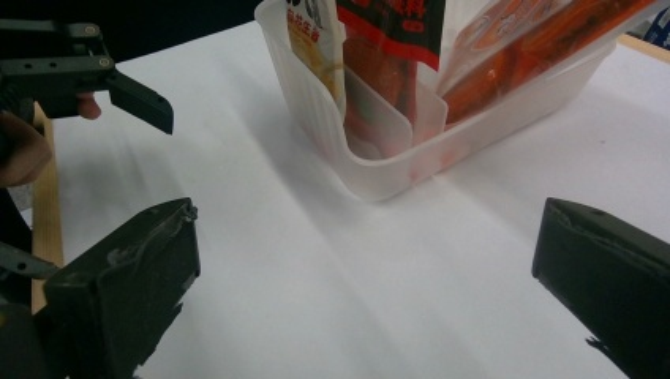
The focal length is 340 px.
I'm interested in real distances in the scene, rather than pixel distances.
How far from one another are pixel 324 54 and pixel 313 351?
0.165 meters

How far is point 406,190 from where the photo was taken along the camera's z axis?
24.0cm

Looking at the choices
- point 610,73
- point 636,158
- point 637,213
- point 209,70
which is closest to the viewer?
point 637,213

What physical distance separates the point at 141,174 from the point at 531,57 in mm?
282

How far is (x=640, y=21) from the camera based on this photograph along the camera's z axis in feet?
0.499

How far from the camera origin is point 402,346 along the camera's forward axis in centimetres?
17.9

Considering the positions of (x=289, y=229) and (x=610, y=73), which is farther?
(x=610, y=73)

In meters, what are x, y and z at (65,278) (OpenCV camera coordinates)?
(-0.043, 0.014, 0.054)

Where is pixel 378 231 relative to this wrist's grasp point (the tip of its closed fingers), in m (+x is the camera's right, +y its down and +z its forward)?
(0.020, 0.021, 0.110)

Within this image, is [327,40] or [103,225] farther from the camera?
[103,225]

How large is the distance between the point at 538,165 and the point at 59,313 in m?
0.271

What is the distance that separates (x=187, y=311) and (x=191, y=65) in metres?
0.271

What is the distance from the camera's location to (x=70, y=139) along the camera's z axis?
0.304 metres

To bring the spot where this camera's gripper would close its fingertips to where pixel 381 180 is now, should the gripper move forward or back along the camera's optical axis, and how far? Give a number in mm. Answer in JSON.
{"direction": "forward", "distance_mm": 96}

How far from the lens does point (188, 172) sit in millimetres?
268

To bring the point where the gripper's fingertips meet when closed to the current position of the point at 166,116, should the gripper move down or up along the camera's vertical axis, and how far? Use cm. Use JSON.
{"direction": "up", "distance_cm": 4.9}

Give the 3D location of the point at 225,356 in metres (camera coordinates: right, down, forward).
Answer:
(-0.059, 0.090, 0.184)

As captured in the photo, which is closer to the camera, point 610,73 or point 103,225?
point 103,225

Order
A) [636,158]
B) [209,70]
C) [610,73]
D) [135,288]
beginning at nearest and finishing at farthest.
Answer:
[135,288] < [636,158] < [610,73] < [209,70]

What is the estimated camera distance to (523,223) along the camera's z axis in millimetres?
217

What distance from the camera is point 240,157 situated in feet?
0.898

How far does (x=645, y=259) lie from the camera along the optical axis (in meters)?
0.062

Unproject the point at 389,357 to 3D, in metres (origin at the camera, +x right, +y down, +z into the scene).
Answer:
(0.028, 0.087, 0.176)

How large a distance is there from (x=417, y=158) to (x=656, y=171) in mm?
173

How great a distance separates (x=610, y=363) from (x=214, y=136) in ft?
0.979

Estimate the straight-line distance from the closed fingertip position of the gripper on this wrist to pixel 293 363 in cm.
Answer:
11.2

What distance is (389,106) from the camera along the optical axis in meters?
0.200
